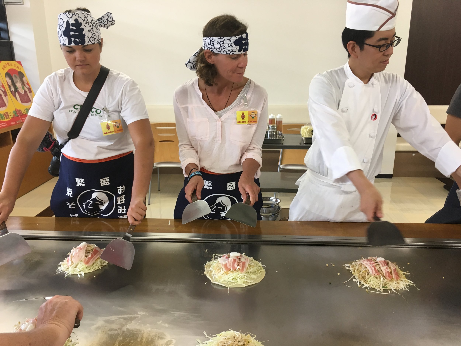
Query: Estimate the distance between the camera and the shredded cabbage pile located at (x=377, y=280). Report lengths in meters.
Result: 1.6
Query: depth of the white headband with kanji located at (x=221, y=47)
Report lengths in meters.
Result: 1.9
Query: If you stretched a string from the woman wearing blue headband located at (x=221, y=122) straight to the camera located at (x=54, y=151), how long would it be? Report lengths in meters.
Result: 0.7
